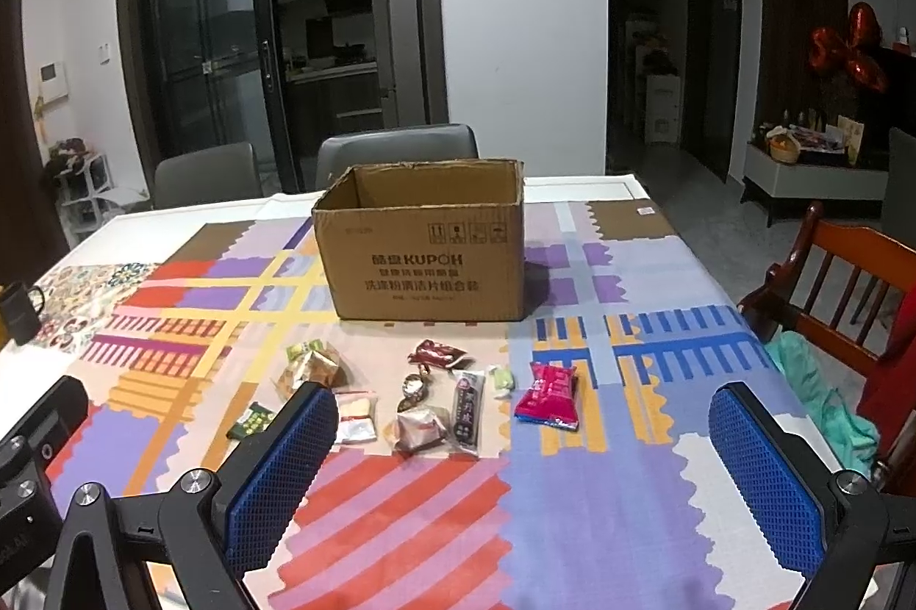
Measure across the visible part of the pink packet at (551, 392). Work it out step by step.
True size ~ 5.5 cm
Opposite edges: (545, 424), (556, 366)
Size in the image = sqrt((556 - 545)**2 + (424 - 366)**2) = 59 px
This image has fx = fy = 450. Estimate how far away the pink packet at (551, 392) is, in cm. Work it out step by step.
Distance from the camera = focal length * true size / size in the image = 450 * 5.5 / 59 = 41.9 cm
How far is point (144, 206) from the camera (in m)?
1.635
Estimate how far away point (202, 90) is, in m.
1.590
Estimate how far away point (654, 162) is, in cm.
331.3
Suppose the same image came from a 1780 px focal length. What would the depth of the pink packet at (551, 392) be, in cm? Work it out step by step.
Distance from the camera = focal length * true size / size in the image = 1780 * 5.5 / 59 = 165.9 cm
